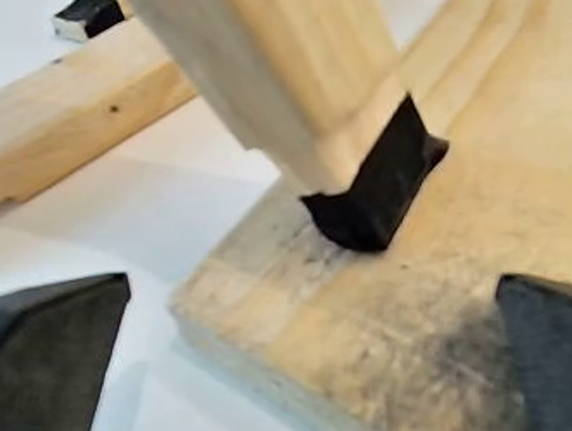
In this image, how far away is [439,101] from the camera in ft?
0.453

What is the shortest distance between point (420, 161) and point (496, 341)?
0.043 m

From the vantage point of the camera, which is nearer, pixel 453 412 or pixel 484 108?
pixel 453 412

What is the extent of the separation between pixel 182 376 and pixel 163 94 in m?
0.119

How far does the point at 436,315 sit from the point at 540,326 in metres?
0.024

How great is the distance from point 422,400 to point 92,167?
154 mm

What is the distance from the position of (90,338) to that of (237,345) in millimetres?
30

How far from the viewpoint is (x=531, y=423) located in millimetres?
82

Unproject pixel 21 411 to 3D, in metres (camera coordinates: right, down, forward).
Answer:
(-0.034, 0.025, 0.066)

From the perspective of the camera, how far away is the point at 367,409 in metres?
0.090

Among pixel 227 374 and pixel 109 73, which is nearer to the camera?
pixel 227 374

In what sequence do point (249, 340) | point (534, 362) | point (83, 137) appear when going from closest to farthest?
1. point (534, 362)
2. point (249, 340)
3. point (83, 137)

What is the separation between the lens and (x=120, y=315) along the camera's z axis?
0.303 feet

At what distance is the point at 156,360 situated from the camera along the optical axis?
0.432 feet

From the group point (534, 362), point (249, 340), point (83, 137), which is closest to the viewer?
point (534, 362)

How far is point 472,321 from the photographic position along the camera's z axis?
0.096m

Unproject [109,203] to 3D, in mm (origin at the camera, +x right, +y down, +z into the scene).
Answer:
(-61, -4, 183)

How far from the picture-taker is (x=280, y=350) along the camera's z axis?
0.331ft

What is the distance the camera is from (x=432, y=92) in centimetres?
14.1

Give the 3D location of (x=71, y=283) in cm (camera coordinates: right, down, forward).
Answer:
(-3.6, 1.1, 8.8)

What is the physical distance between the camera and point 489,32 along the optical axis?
0.153 metres

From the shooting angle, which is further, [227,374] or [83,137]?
[83,137]

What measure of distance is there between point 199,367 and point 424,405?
6.0 centimetres
